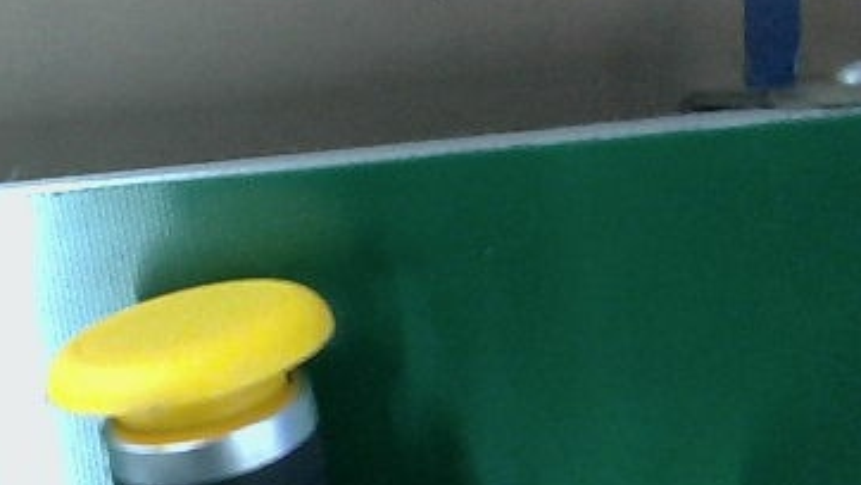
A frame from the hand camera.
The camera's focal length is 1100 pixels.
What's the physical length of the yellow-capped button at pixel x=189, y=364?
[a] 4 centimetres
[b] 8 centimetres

[a] 4 centimetres

